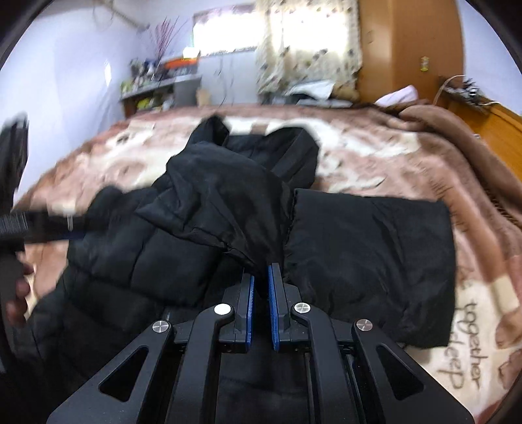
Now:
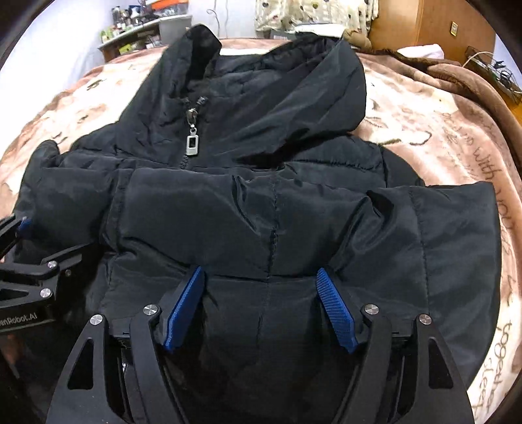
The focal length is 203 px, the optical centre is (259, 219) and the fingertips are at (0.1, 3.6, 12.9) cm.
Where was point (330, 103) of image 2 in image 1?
[294, 172]
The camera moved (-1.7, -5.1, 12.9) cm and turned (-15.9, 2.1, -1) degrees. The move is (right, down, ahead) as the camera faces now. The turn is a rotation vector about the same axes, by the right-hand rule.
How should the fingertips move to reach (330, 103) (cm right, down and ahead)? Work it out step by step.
In image 1: (294, 172)
Lens distortion: too large to triangulate
Depth ≈ 14.4 cm
Right of the camera ≈ 6.0 cm
Down from the camera ≈ -9.8 cm
From the fingertips = (right, down, depth) - fingertips = (6.0, -9.8, 14.4) - (0.1, 3.6, 12.9) = (5.9, -13.4, 1.5) cm
Between the fingers? no
